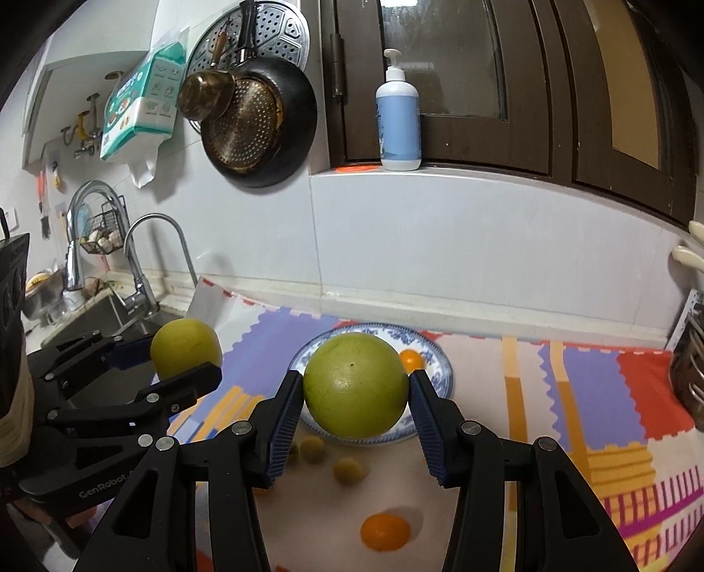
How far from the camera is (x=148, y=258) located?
0.63m

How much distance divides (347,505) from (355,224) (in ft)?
1.18

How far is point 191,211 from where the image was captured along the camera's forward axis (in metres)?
0.48

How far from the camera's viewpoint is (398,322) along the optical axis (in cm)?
43.4

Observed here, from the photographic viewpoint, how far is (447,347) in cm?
38.5

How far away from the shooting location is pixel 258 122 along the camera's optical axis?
0.30 meters

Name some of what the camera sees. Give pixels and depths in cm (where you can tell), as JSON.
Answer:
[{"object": "green apple", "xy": [355, 384], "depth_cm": 10.3}, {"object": "soap bottle", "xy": [398, 117], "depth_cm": 29.4}, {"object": "colourful patterned mat", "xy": [585, 374]}]

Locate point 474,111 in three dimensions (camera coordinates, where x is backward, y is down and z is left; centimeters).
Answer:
(-31.2, -29.5, -18.2)

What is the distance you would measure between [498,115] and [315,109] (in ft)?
0.91

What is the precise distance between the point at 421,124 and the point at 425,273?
0.23 meters

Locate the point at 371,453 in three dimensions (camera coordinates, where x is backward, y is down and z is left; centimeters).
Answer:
(-25.5, 15.9, -1.6)

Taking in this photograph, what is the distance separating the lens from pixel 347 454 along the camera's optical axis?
0.26 m

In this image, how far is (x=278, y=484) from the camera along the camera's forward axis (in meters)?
0.22

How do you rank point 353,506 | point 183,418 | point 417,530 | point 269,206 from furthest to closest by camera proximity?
1. point 269,206
2. point 183,418
3. point 353,506
4. point 417,530

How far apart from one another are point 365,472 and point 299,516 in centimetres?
8.1

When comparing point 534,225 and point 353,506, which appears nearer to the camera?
point 353,506

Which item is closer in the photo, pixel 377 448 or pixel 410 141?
pixel 377 448

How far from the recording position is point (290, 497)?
210mm
